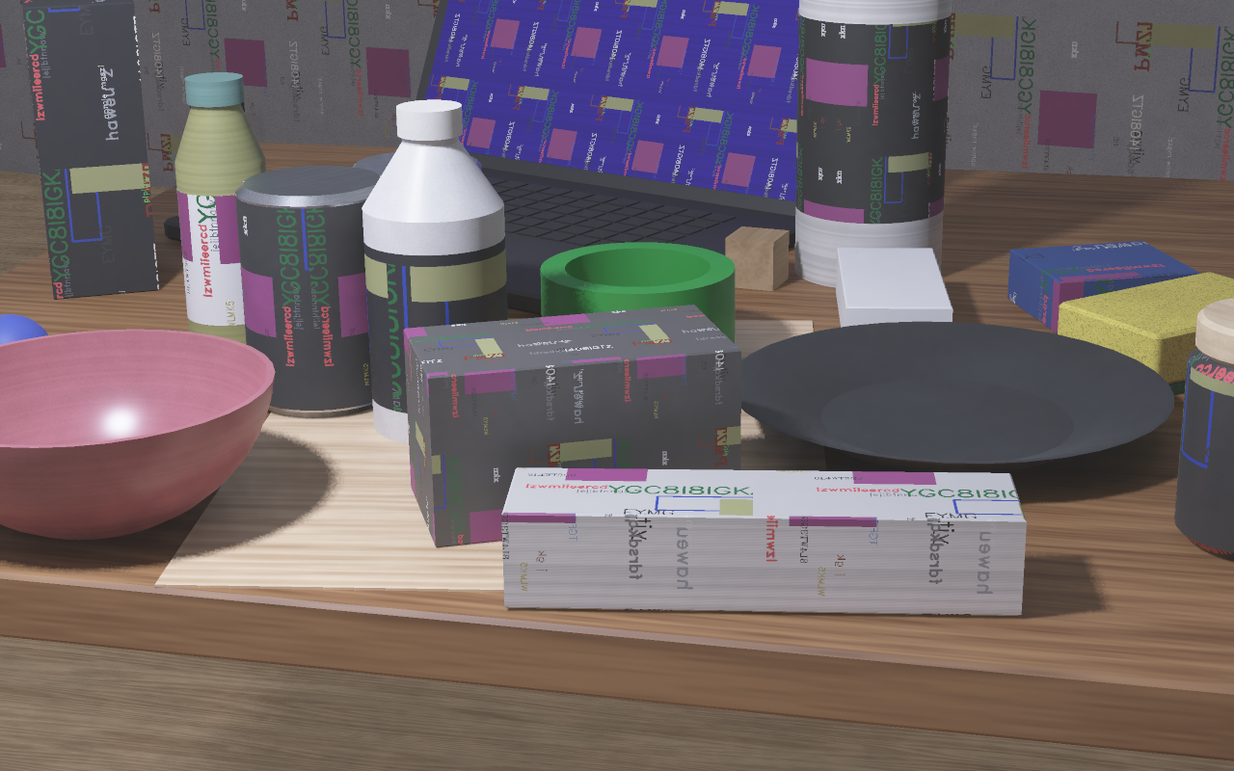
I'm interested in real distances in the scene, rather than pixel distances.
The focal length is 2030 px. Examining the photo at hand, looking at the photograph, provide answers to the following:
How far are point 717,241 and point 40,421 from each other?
1.557 ft

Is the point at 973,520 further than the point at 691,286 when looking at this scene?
No

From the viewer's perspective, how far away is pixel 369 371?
38.74 inches

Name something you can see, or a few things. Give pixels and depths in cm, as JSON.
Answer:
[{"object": "box", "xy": [562, 405], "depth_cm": 82.4}]

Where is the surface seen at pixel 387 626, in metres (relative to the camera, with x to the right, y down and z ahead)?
(-0.088, 0.093, 0.779)

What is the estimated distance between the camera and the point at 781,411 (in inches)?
37.35

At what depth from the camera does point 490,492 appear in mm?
828

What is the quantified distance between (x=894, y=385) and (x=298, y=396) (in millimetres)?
293

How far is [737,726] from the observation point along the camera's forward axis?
2.196m

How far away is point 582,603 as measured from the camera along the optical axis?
77.1cm

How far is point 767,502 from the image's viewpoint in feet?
2.521

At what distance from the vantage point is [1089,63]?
3733mm

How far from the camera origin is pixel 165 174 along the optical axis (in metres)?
4.678

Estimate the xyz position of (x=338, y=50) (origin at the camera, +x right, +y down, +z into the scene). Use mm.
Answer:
(-602, -725, 4386)

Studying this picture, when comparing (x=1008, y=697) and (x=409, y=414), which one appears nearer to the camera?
(x=1008, y=697)

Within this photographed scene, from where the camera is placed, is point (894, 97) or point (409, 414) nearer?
point (409, 414)

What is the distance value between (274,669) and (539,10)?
112.6 centimetres

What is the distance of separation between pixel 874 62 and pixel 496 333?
38.1 centimetres
